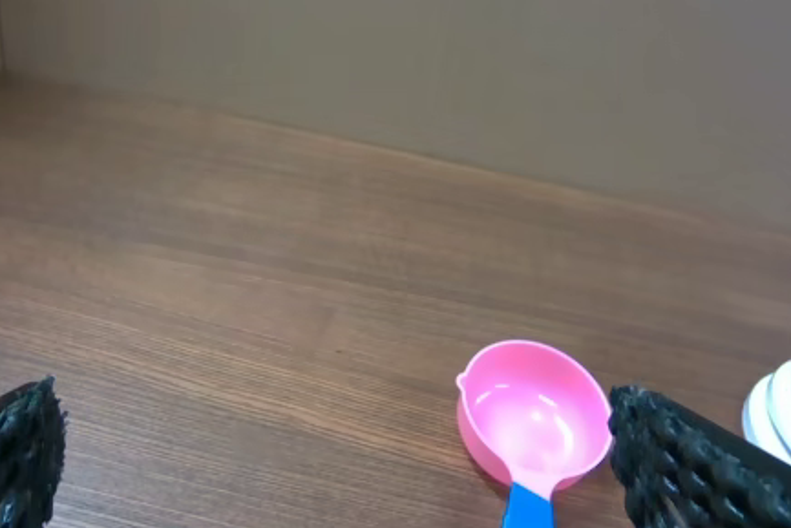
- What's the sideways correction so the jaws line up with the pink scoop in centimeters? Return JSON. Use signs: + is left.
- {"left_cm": -10.0}
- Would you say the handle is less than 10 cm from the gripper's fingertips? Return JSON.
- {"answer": false}
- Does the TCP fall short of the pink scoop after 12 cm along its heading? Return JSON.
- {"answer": true}
